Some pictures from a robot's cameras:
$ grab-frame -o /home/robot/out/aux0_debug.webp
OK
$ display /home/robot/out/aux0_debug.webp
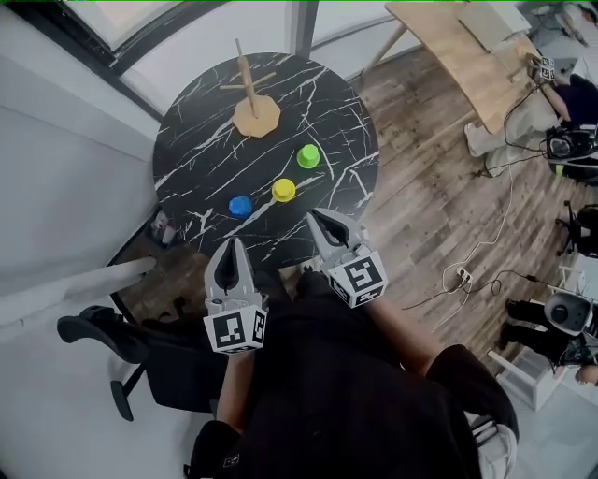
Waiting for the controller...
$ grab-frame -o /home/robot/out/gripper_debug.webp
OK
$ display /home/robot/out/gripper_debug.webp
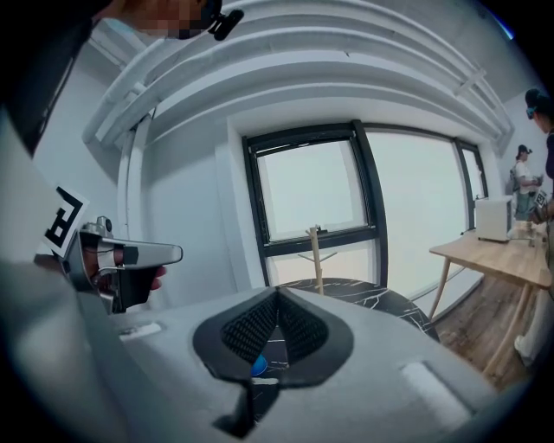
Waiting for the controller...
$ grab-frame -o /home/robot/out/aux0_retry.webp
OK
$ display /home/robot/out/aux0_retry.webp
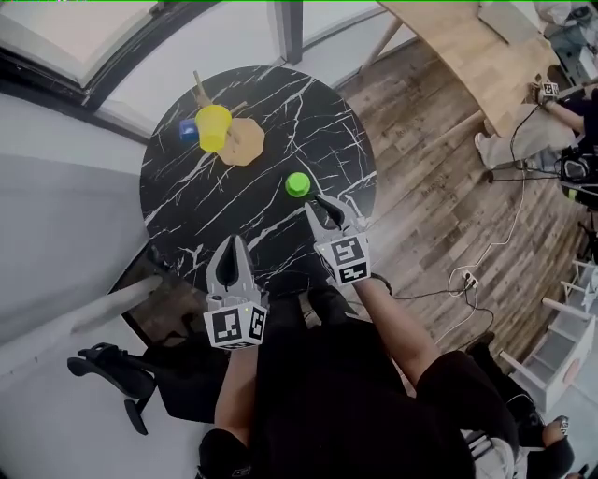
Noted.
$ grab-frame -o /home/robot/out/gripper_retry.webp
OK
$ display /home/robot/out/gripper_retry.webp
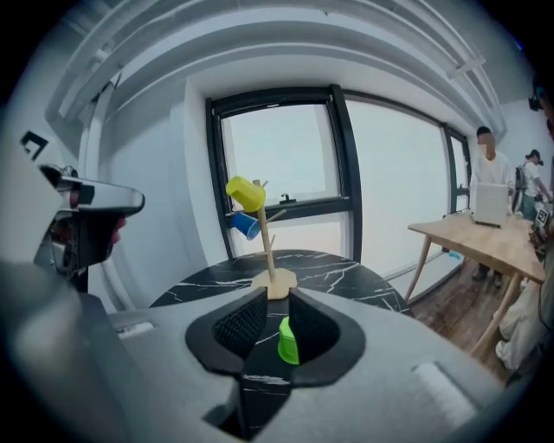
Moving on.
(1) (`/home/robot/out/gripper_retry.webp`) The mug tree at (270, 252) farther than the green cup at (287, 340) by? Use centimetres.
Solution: 23cm
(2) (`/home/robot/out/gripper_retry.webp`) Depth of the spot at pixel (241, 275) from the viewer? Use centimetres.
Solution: 50cm
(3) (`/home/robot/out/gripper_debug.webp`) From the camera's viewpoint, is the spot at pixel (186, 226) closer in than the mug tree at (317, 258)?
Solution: Nope
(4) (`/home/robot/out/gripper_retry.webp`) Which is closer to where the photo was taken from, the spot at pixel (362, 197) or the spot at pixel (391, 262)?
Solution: The spot at pixel (362, 197)
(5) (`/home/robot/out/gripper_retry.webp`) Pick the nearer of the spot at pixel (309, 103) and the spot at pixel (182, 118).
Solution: The spot at pixel (182, 118)
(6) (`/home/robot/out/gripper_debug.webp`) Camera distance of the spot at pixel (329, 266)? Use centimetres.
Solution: 97cm
